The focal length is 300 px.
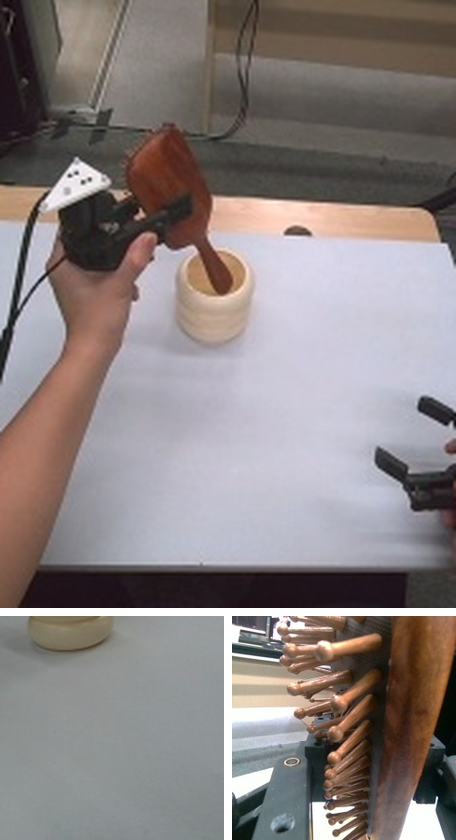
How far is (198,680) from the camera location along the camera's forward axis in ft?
0.905

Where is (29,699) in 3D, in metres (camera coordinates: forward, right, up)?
(0.257, -0.074, 0.025)

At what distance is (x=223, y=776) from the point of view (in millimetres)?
189

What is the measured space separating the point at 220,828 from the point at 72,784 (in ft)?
0.272

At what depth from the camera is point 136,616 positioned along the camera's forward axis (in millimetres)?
413

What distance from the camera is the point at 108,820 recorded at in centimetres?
16.4

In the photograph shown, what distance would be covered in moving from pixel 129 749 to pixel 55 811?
68mm

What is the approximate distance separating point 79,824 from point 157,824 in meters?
0.041

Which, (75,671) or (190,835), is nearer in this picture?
(190,835)

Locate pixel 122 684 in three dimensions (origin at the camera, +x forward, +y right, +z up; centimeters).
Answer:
(27.3, 0.8, 3.9)

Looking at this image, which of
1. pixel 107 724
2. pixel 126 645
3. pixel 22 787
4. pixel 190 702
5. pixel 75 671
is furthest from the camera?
pixel 126 645

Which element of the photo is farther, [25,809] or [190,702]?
[190,702]

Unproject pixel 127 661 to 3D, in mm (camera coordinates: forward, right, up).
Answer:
(308, 15, 68)

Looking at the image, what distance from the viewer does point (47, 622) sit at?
1.017 ft

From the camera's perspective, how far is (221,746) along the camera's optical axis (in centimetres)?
20.9

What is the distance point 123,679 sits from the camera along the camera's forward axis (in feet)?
0.919

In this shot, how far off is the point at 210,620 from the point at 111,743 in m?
0.261

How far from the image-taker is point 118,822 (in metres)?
0.162

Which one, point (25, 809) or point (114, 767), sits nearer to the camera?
point (25, 809)

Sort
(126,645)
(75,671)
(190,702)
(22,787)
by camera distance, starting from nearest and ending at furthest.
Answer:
(22,787)
(190,702)
(75,671)
(126,645)

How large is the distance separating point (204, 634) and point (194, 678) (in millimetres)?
104

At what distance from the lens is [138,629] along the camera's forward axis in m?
0.377
